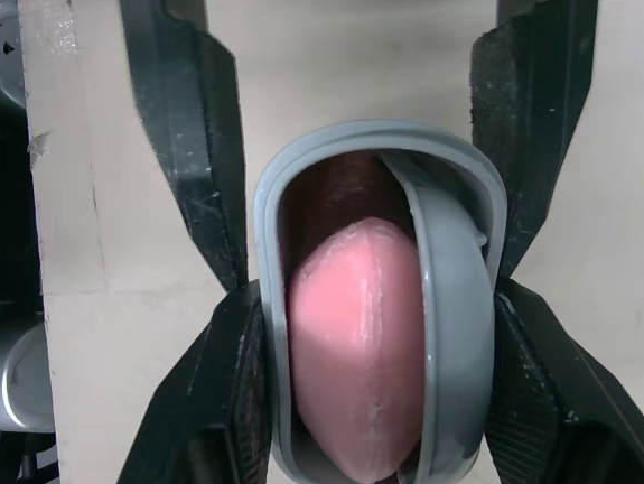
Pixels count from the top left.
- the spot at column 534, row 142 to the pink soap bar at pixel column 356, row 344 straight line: 1.8 in
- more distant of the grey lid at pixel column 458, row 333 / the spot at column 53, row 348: The spot at column 53, row 348
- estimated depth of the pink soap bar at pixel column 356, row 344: 2.4 in
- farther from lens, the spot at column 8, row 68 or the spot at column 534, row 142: The spot at column 8, row 68
